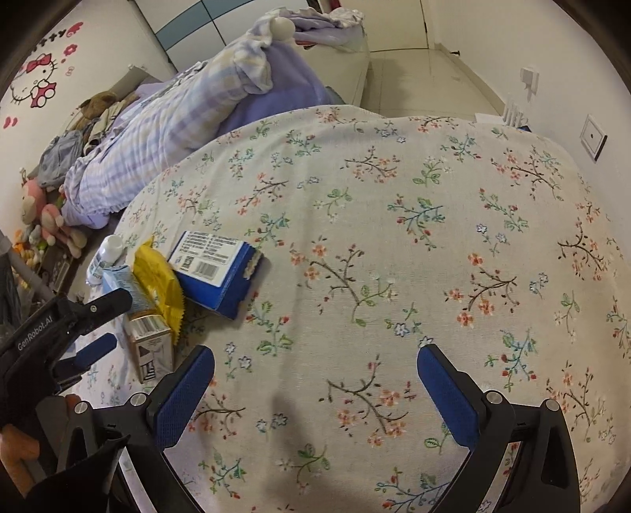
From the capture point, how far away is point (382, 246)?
0.172 metres

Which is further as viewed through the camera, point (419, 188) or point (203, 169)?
point (203, 169)

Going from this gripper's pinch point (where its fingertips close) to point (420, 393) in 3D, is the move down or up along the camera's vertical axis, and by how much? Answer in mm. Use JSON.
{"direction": "down", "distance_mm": 31}

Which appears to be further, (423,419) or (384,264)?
(384,264)

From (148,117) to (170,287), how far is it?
529 millimetres

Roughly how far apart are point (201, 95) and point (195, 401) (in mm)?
378

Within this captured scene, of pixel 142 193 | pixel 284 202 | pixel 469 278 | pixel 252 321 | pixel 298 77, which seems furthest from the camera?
pixel 142 193

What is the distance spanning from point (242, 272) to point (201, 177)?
203 millimetres

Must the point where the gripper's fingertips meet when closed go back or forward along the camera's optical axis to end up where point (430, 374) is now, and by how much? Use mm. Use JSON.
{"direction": "back", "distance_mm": 35}

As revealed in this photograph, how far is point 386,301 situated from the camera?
15.4cm

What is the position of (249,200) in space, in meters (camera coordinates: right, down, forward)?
(-0.069, -0.079, 0.231)

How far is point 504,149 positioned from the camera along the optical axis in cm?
16.9

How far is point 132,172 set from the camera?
0.446m

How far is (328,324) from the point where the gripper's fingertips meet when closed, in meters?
0.029

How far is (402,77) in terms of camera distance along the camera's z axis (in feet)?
3.400

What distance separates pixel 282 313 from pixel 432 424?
12.3 centimetres

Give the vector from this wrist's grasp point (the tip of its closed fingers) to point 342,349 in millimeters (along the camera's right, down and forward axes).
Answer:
(15, 8, 18)

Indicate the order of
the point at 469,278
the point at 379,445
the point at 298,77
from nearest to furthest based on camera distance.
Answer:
the point at 379,445 → the point at 469,278 → the point at 298,77

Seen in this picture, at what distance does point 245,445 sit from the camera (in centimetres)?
13.1

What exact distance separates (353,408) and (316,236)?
128 mm

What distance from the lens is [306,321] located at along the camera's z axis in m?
0.162

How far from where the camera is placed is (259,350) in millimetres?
160

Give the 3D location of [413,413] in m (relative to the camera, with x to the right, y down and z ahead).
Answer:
(0.056, 0.079, 0.119)

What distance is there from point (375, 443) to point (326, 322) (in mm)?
84

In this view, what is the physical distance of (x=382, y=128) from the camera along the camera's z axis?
216mm

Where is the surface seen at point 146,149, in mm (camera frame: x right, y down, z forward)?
(-385, -290, 389)

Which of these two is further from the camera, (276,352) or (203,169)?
(203,169)
